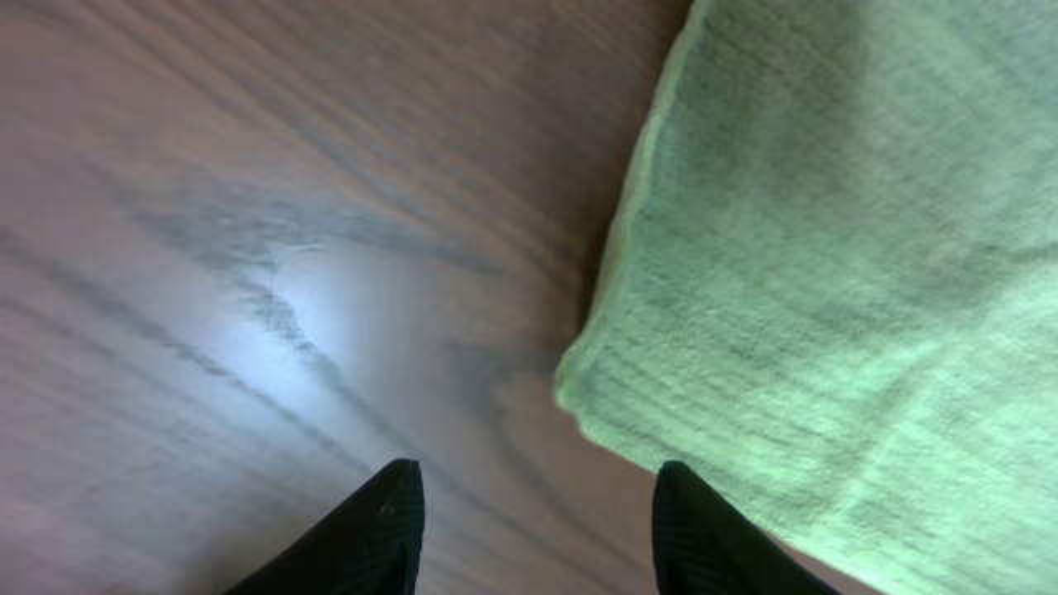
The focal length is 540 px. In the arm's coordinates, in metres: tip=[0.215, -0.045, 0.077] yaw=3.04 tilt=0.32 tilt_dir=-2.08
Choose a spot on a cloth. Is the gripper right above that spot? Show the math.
Cloth: at (814, 352)
Spot straight below the gripper: (495, 351)
Error right in the image ≈ 0.117 m
Error up in the image ≈ -0.002 m
Image right, in the arm's axes = (cos(yaw), sin(yaw)) = (cos(3.04), sin(3.04)) = (-0.995, 0.101)
Image up, in the arm's axes = (-sin(yaw), cos(yaw)) = (-0.101, -0.995)
Move = error right * image right + error up * image up = 0.117 * (-0.995, 0.101) + (-0.002) * (-0.101, -0.995) = (-0.116, 0.014) m
Goal = tip + move = (0.215, -0.045) + (-0.116, 0.014) = (0.099, -0.031) m
Distance to move = sqrt((-0.116)^2 + 0.014^2) = 0.117 m
Lined up (within 0.02 m)? 0.117 >= 0.02, so no
